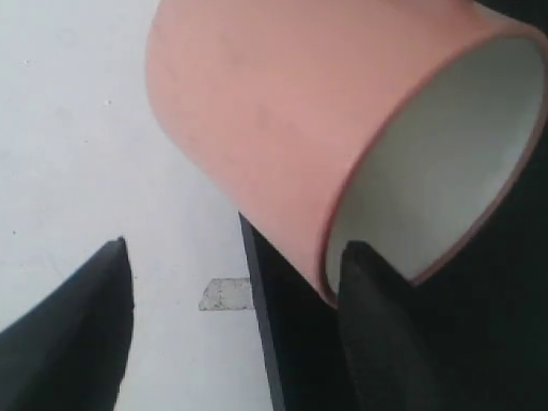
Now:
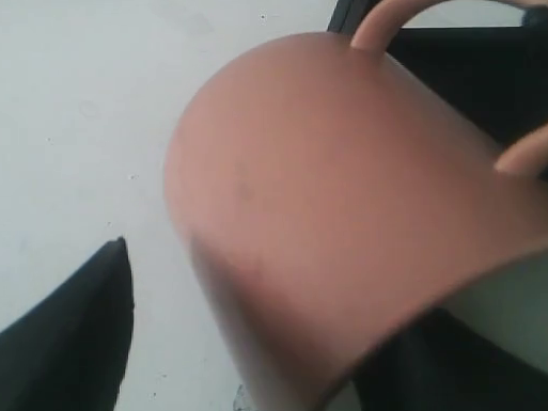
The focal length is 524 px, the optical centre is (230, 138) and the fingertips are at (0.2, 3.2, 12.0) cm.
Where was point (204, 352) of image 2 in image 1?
[180, 259]
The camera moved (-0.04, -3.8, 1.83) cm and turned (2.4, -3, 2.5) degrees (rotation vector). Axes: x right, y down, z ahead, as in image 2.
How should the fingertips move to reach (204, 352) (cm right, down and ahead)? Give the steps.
Same point in image 1: (180, 259)
Lens distortion: small
Corrected for the turn = (180, 259) rotated by (-2.4, 3, -2.5) degrees = (213, 283)
Disparity in y = 283 − 352 = -69 px
Pixels from centre = 283 − 138 = 145 px
Depth = (focal length × move down − pixels from centre × move ahead) ÷ disparity = (524 × (-3.8) − 145 × 1.83) ÷ (-69) = (-1991.2 − 265.35) ÷ (-69) = -2256.55 ÷ (-69) = 32.7 cm
Right of the camera = (x − centre x) × depth ÷ focal length = (204 − 230) × 32.7 ÷ 524 = -1.6 cm
Down from the camera = (y − centre y) × depth ÷ focal length = (352 − 138) × 32.7 ÷ 524 = 13.4 cm
From the fingertips = (right, down, depth) − fingertips = (-1.6, 13.4, 32.7) − (0.2, 3.2, 12.0) = (-1.8, 10.2, 20.7) cm
Is that point where the fingertips would close? no
